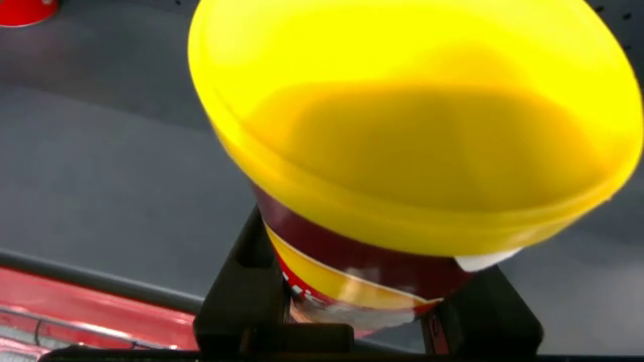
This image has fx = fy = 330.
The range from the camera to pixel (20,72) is 11.4 inches.
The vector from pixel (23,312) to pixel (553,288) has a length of 14.5 inches.
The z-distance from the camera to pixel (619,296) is 10.6 inches.
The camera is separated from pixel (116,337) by 7.9 inches.
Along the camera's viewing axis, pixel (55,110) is 10.7 inches out.
